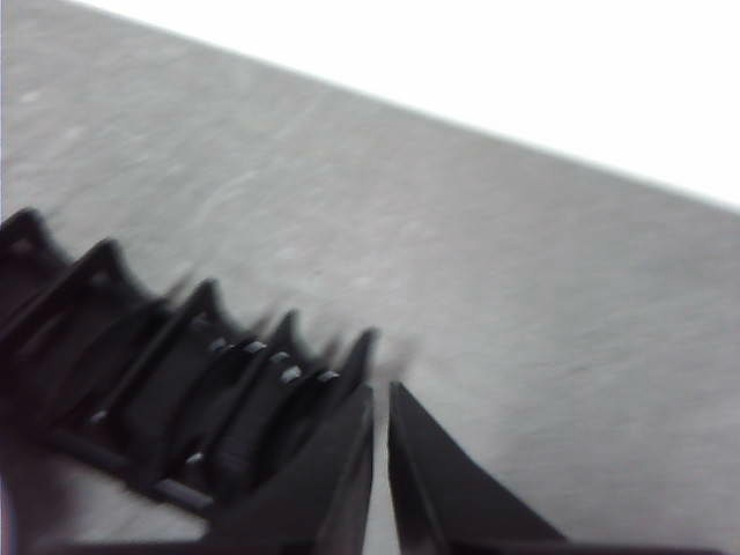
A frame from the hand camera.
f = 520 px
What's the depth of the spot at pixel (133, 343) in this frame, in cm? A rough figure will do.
I'd estimate 35 cm.
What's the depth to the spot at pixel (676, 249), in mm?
The camera is 520 mm from the spot at pixel (676, 249).
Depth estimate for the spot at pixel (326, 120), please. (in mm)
589 mm.
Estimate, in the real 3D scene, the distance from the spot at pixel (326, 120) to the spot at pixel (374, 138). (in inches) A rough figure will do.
roughly 2 in
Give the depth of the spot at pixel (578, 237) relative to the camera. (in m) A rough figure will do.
About 0.51 m from the camera.
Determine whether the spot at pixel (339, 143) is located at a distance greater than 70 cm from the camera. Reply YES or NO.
NO
